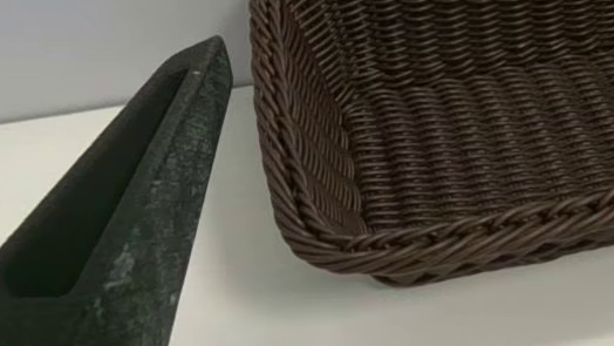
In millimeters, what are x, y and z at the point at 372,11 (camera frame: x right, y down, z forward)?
(38, -94, 434)

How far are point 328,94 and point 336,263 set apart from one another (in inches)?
6.22

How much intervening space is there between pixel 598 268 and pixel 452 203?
0.086m

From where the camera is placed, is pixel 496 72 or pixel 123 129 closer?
pixel 123 129

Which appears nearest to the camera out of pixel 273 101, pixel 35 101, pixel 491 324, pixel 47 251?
pixel 47 251

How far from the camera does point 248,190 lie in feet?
1.503

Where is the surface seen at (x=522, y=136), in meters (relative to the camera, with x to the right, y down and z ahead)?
(0.127, -0.021, 0.436)

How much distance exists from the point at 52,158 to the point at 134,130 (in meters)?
0.421

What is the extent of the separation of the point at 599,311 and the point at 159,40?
0.969 ft

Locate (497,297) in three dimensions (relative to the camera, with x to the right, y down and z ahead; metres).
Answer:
(0.100, 0.065, 0.393)

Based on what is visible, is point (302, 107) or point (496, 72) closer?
point (302, 107)

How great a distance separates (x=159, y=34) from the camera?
1.532 ft

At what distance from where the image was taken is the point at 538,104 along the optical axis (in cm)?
44.7

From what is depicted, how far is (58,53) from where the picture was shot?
47.5 cm

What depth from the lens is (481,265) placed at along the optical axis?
1.272 feet

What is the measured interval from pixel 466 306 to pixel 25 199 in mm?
266

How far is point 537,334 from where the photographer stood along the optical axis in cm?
37.8

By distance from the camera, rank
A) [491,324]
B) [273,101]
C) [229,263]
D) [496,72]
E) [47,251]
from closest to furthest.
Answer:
1. [47,251]
2. [273,101]
3. [491,324]
4. [229,263]
5. [496,72]

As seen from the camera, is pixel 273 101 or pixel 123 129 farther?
pixel 273 101

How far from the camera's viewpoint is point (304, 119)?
15.01 inches

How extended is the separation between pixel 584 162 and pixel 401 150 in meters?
0.106

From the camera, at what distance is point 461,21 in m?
0.443

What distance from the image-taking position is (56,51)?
18.64 inches
